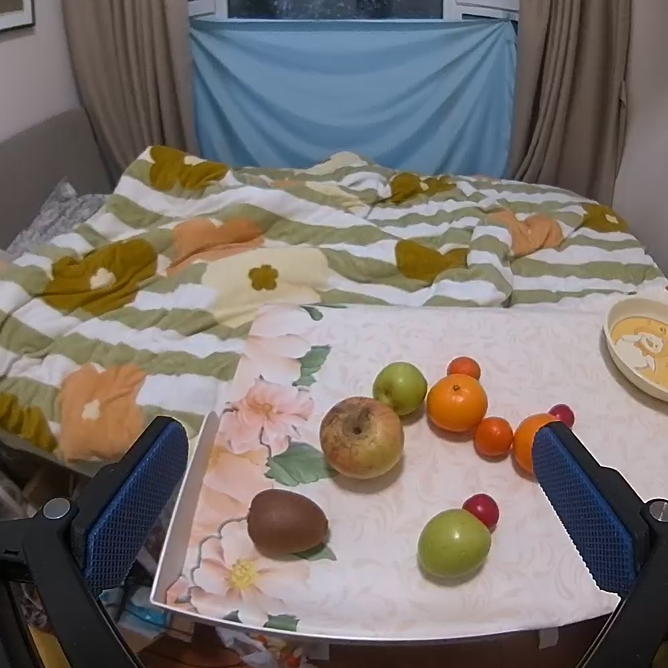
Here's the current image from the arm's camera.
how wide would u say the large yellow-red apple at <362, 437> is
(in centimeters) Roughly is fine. approximately 7 cm
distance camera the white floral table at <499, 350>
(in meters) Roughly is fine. approximately 0.48 m
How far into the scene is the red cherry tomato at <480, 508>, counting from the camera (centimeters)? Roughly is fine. approximately 30 cm
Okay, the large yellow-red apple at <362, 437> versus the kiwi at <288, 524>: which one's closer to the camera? the kiwi
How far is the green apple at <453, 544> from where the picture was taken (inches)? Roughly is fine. approximately 10 in
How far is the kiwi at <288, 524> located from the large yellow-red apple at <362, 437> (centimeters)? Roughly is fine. approximately 9 cm
